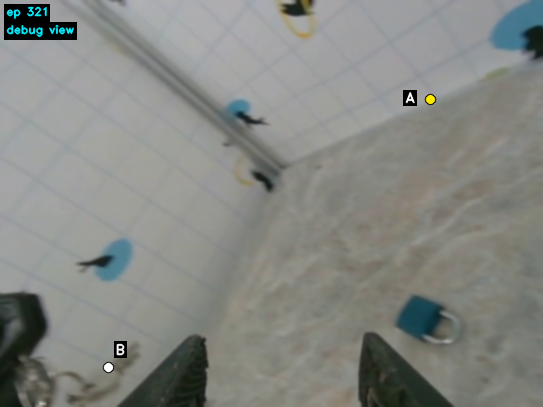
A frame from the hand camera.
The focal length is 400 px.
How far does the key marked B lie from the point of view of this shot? 69 centimetres.
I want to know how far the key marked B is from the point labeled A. 71 centimetres.
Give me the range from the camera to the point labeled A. 63 centimetres.
